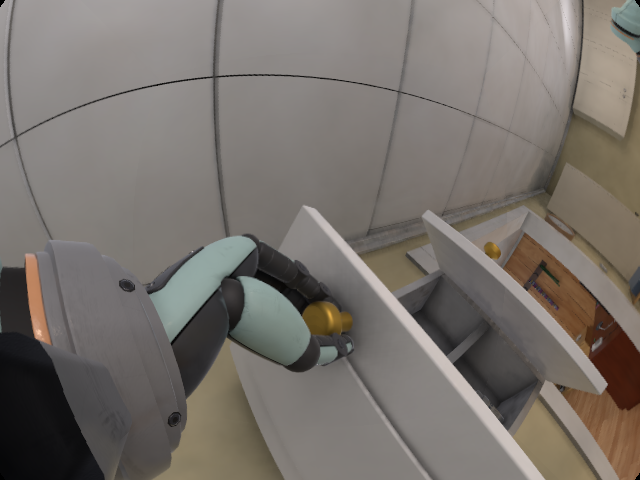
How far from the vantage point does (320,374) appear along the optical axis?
6.09 inches

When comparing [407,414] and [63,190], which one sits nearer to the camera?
[407,414]

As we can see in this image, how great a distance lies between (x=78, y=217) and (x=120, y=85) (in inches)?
10.36

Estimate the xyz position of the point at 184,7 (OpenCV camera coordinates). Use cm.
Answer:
(-21.2, -36.3, 19.9)

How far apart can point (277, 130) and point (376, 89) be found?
246mm

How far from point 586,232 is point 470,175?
1.563 m

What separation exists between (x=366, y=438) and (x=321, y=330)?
0.082 metres

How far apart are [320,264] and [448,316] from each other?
44.2 centimetres

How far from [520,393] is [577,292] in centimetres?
320.7

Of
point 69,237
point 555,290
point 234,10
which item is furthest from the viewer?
point 555,290

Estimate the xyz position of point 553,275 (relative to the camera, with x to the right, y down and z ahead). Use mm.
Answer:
(3055, 464, 2028)

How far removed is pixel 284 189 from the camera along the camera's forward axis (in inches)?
19.84

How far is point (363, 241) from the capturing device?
0.723 meters

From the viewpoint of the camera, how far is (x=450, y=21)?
38.4 centimetres

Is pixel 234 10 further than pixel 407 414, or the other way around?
pixel 234 10

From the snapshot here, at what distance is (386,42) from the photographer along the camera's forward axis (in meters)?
0.382

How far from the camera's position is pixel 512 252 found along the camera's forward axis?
258.5cm

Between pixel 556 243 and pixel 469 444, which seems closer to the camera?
pixel 469 444

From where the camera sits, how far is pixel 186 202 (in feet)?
1.353

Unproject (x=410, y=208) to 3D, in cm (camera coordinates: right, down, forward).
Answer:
(30.9, -10.7, 77.0)

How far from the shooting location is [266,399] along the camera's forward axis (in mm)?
200

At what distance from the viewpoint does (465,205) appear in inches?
38.73

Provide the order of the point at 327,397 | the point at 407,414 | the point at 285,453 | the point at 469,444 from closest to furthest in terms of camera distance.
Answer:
the point at 469,444 → the point at 407,414 → the point at 327,397 → the point at 285,453
